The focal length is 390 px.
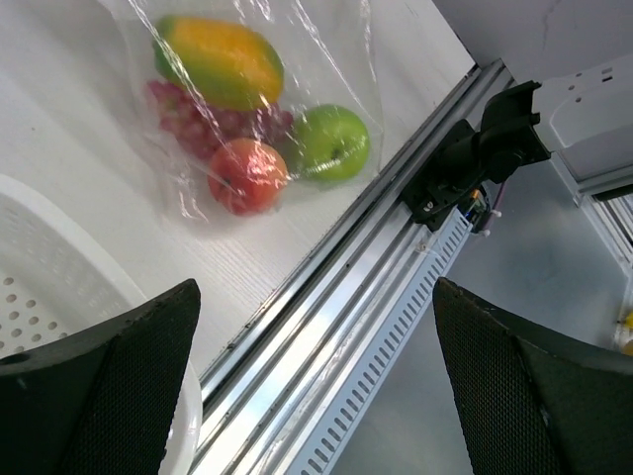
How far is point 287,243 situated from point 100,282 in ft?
0.60

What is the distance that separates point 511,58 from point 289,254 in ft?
1.90

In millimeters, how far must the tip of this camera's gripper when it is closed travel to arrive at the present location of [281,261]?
238

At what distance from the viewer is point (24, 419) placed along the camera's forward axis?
0.202 ft

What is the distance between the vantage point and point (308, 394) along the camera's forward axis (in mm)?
368

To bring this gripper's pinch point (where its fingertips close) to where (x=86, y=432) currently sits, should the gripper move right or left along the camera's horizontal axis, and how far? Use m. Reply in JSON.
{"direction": "left", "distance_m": 0.046}

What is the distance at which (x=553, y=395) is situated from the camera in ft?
0.24

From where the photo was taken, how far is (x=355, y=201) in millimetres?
452

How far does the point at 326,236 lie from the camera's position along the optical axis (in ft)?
1.38

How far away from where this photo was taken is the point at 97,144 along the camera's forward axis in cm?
32.2

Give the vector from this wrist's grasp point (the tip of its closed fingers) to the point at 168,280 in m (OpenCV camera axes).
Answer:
(-0.127, 0.016, 0.178)

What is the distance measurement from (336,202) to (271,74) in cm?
16.4

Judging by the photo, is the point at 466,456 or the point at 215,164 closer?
the point at 215,164

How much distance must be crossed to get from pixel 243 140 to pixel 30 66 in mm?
180

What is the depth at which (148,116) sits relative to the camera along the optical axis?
347 mm

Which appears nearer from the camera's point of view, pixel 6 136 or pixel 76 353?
pixel 76 353

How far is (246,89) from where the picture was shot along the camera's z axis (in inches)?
12.39

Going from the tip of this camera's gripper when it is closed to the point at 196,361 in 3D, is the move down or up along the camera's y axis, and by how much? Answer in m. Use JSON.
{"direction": "down", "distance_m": 0.084}

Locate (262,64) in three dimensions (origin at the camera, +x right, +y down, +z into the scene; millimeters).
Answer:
(-47, -143, 312)

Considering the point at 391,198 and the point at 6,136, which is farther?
the point at 391,198

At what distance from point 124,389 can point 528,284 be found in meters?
0.62

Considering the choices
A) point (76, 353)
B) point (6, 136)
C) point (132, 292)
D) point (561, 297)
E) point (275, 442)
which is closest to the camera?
point (76, 353)

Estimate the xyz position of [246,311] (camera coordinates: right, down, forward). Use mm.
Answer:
(-67, 65, 356)

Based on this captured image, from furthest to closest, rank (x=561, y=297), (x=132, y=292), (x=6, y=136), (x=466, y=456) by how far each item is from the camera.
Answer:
1. (x=561, y=297)
2. (x=466, y=456)
3. (x=6, y=136)
4. (x=132, y=292)

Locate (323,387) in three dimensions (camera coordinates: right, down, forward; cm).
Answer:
(0.4, 14.4, 37.8)

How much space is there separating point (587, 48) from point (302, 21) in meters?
0.47

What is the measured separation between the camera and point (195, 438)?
0.769ft
